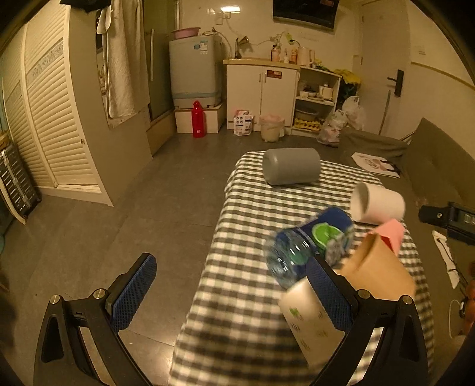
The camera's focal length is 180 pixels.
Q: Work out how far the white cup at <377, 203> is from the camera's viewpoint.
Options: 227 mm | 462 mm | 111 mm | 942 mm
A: 227 mm
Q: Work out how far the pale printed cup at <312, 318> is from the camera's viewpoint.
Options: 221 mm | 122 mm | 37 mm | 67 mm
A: 122 mm
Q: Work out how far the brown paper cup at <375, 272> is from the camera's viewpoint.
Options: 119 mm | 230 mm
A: 119 mm
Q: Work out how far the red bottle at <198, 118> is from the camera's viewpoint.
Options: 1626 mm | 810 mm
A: 1626 mm
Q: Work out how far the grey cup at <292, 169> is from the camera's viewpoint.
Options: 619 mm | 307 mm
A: 307 mm
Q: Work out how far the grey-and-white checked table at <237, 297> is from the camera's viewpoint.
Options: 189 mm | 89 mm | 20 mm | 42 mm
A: 189 mm
